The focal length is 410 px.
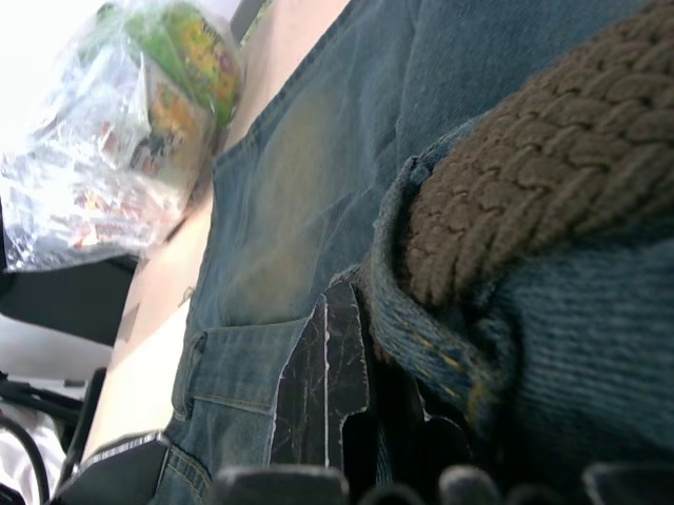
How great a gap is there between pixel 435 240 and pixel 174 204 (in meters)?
0.41

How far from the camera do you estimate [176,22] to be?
0.39 m

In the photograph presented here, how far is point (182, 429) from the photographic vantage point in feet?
0.82

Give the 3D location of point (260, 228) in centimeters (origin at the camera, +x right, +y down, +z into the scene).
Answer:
(-4.8, -1.6, 26.2)

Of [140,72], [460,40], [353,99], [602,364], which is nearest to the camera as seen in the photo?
[602,364]

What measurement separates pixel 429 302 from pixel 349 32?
230mm

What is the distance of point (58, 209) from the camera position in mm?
452

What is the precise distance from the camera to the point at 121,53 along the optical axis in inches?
14.08

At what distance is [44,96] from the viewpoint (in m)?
0.38

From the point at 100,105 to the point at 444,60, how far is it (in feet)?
1.04

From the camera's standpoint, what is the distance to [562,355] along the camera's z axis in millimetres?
58

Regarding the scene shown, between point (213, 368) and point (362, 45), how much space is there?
19.9 centimetres

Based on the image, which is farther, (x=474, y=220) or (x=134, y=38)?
(x=134, y=38)

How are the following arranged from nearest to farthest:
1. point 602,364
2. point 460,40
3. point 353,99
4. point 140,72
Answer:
point 602,364 < point 460,40 < point 353,99 < point 140,72

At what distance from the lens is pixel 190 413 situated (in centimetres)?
24.7

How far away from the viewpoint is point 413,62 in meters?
0.16

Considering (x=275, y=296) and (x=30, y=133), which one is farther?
(x=30, y=133)

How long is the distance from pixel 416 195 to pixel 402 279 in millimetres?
19

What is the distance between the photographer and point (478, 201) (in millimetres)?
60

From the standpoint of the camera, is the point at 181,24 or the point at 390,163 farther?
the point at 181,24

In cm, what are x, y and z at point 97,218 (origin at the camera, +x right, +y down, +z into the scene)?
(-26.5, -4.0, 45.6)

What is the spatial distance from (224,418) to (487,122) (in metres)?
0.20

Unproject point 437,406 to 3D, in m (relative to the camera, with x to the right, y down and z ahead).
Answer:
(0.014, 0.022, 0.059)
